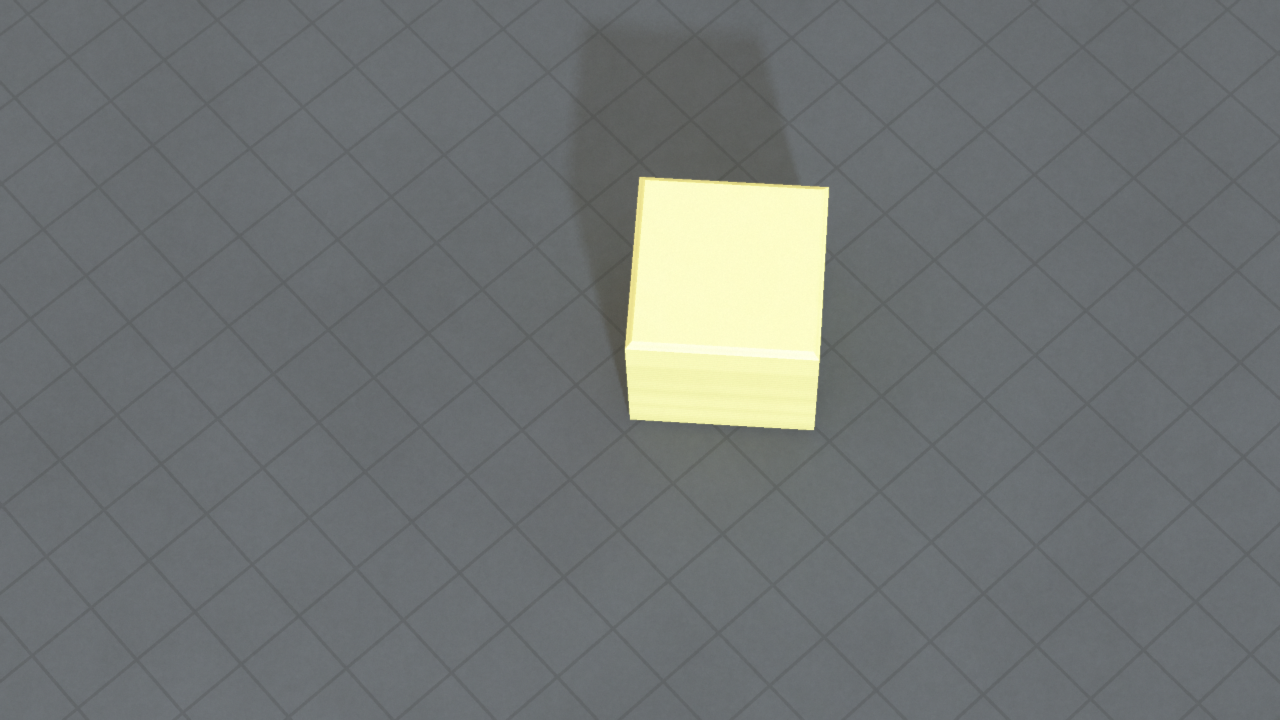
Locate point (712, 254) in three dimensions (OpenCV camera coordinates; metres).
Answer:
(0.010, -0.015, 0.410)

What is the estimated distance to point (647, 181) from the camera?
16.35 inches

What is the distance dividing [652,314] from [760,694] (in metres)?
0.056

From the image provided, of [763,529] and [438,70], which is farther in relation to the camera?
[438,70]

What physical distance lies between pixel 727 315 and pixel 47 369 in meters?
0.106

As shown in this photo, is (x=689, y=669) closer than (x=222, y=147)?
Yes

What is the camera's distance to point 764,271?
0.409 meters

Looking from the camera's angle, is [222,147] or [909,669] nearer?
[909,669]

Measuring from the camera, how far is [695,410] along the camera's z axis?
0.424 metres

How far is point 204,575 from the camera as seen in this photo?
0.422 m

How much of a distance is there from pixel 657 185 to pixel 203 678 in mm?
96

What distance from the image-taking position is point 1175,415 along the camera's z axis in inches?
16.85

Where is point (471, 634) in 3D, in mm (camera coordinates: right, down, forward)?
(-24, 39, 417)

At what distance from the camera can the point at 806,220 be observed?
0.412 metres

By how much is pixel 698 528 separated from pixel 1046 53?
3.77 inches

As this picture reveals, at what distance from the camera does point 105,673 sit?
41.6 cm

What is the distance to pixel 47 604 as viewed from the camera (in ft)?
1.379

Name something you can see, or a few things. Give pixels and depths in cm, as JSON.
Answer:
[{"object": "cube", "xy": [726, 303], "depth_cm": 40.7}]
